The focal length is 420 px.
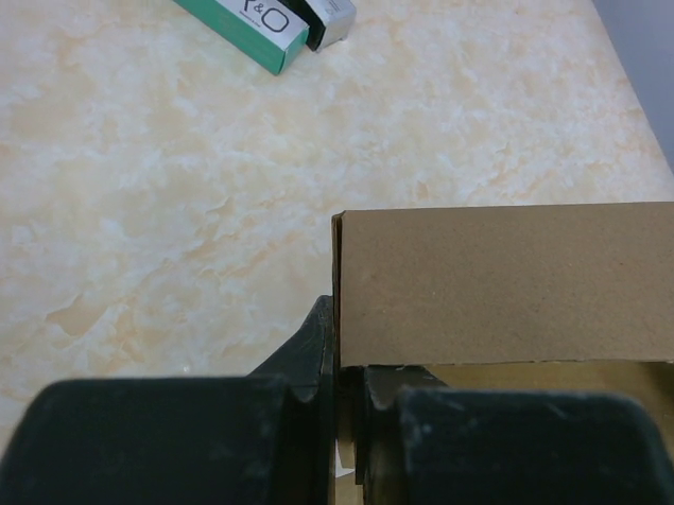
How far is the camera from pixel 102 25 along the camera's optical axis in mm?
394

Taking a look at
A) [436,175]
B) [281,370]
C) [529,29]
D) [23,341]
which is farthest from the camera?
[529,29]

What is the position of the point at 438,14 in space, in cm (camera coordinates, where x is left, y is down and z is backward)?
(-13.2, -30.9, -53.3)

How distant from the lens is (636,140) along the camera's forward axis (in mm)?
595

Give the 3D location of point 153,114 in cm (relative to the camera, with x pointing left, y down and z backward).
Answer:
(17.2, -13.0, -38.9)

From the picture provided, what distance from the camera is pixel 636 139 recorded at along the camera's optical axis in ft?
1.955

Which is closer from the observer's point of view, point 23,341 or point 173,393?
point 173,393

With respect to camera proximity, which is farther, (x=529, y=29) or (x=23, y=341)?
(x=529, y=29)

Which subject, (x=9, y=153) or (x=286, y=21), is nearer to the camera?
(x=9, y=153)

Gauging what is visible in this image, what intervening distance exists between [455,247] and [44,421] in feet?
0.298

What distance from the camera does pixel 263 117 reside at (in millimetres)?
423

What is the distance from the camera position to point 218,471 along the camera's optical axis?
3.0cm

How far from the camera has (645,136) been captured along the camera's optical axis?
23.83 inches

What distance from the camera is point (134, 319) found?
344mm

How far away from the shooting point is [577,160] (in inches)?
21.55

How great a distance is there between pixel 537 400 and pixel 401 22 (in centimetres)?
56.6

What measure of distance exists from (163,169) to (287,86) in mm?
157

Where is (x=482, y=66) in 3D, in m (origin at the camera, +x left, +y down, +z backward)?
(-0.189, -0.243, -0.534)

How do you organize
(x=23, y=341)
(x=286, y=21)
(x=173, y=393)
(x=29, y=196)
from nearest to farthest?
(x=173, y=393), (x=23, y=341), (x=29, y=196), (x=286, y=21)

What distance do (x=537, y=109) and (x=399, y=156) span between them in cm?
23.2

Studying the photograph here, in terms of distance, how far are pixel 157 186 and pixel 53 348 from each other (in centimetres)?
15.6

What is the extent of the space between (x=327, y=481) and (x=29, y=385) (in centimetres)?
34.1

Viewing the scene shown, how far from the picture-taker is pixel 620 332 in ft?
0.283
